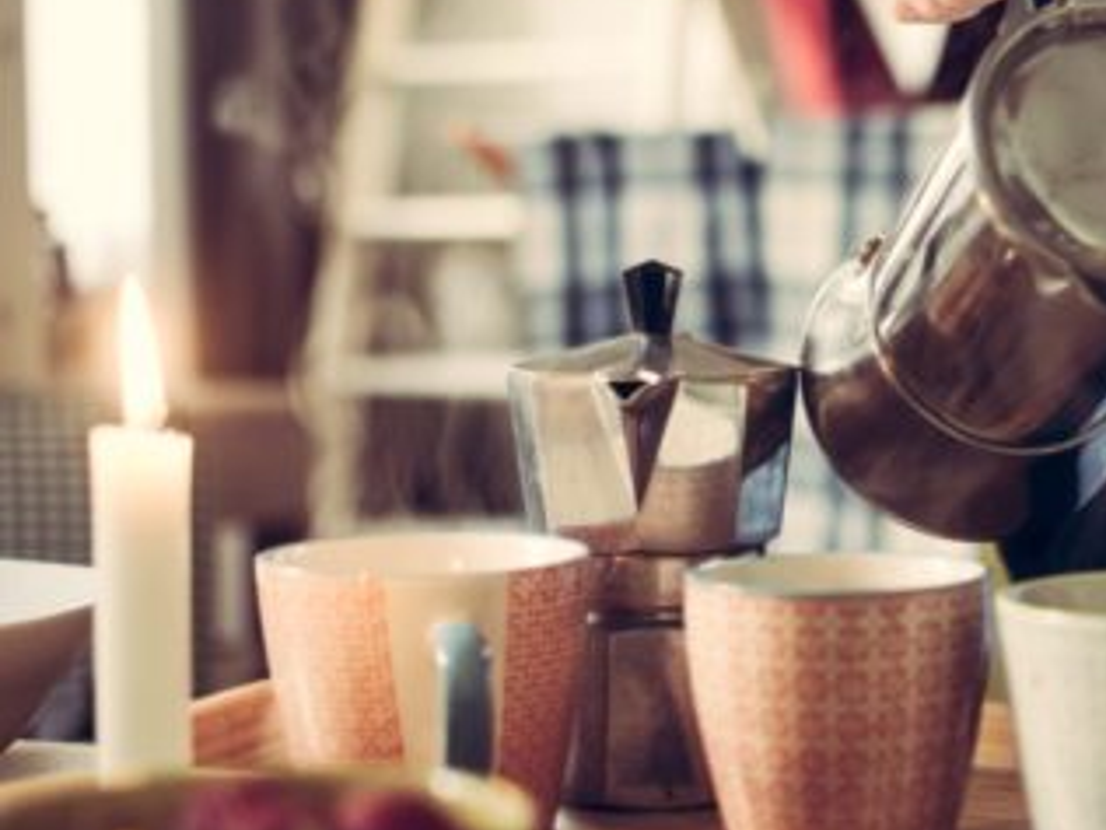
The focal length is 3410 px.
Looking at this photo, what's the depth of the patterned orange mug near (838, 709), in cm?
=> 98.1 cm
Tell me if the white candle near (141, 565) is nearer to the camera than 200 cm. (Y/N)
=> Y
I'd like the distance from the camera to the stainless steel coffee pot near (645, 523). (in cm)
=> 112.8 cm
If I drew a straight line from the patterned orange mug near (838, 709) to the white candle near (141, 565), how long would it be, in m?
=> 0.201 m
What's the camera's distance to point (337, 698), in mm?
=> 1041 mm
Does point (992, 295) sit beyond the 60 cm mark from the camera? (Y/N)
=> Y
